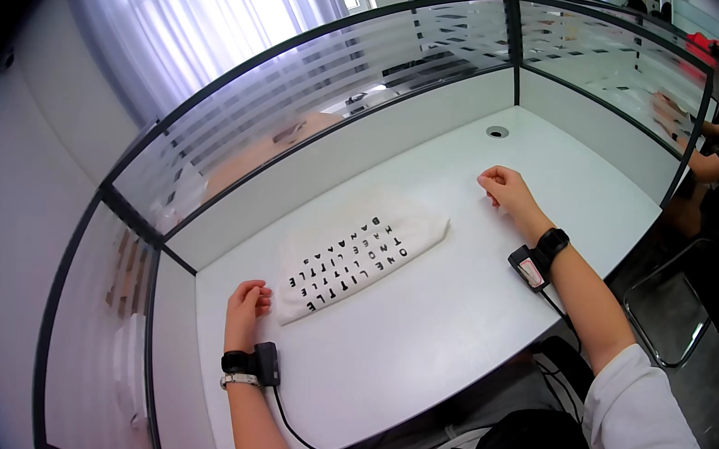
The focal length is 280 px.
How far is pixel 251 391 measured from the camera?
1.142 ft

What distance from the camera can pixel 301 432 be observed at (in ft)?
1.079

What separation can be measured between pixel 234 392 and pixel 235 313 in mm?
133

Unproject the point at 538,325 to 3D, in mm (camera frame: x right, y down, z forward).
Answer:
(250, 137, 318)

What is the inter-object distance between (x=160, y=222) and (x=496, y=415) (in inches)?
31.44

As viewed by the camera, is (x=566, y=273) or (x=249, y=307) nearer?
(x=566, y=273)

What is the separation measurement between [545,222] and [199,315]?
69.7cm

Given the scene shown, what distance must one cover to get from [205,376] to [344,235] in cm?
40.7

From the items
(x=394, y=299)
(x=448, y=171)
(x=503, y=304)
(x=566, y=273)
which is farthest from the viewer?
(x=448, y=171)

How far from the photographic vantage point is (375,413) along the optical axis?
32.2 centimetres

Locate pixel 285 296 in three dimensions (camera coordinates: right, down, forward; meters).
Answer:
(-0.130, 0.123, 0.468)

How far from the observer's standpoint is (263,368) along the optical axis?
374 millimetres

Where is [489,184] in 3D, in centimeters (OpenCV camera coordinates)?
(21.2, -7.0, 42.9)

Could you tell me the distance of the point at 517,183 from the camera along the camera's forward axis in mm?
399

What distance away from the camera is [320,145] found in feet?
2.552

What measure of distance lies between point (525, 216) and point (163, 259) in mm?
719

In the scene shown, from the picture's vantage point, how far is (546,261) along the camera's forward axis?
1.102 feet

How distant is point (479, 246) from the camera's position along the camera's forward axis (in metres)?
0.425

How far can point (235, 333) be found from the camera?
0.397m

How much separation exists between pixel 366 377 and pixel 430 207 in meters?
0.321

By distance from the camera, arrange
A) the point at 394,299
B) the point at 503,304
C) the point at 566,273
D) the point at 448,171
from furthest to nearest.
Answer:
1. the point at 448,171
2. the point at 394,299
3. the point at 503,304
4. the point at 566,273

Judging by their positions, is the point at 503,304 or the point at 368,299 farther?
the point at 368,299
